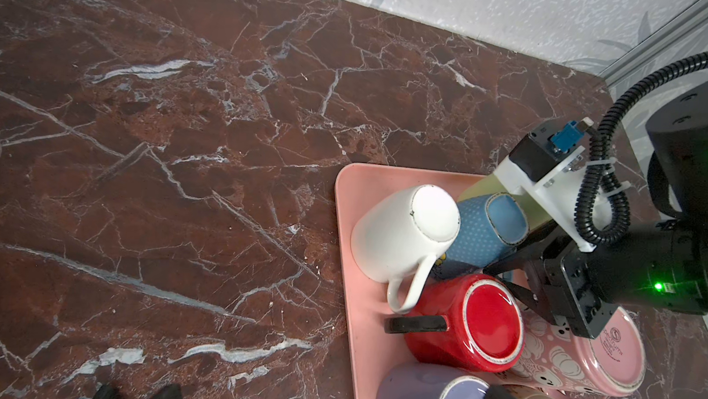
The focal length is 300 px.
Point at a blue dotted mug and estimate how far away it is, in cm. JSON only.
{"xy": [482, 232], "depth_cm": 28.5}
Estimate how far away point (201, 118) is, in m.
0.331
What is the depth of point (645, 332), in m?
0.468
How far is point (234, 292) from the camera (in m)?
0.289
